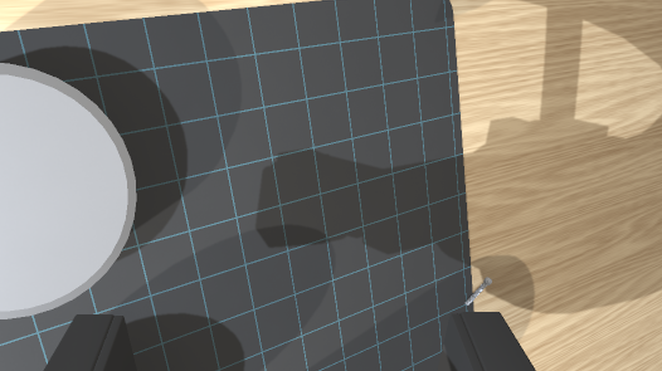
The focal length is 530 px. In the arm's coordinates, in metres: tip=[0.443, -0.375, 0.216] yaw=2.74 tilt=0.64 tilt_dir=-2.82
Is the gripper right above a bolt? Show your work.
Bolt: pixel (478, 291)
Spot straight below the gripper: (149, 248)
Offset right in the image ≈ 0.207 m
Offset up in the image ≈ -0.051 m
Image right, in the arm's axes = (cos(yaw), sin(yaw)) = (cos(2.74), sin(2.74)) = (-0.920, 0.391)
Image up, in the arm's axes = (-sin(yaw), cos(yaw)) = (-0.391, -0.920)
Move = offset right · image right + offset up · image up = 0.207 · (-0.920, 0.391) + (-0.051) · (-0.391, -0.920) = (-0.170, 0.128) m
New position = tip + move = (0.443, -0.375) + (-0.170, 0.128) = (0.273, -0.247) m
Distance to move = √((-0.170)² + 0.128²) = 0.213 m
Lined up (within 0.02 m)? 0.213 ≥ 0.02, so no
